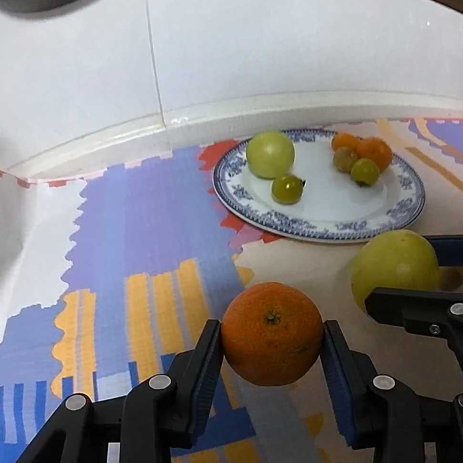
Q: Would you mind estimating how wide the orange at (270, 326) is?
A: ~3.9 cm
Q: Which is closer to the camera if you compare the patterned cloth and the blue-patterned white plate?
A: the patterned cloth
Q: Calculate the distance from the blue-patterned white plate at (334, 210) to the orange at (270, 326).
A: ~17.8 cm
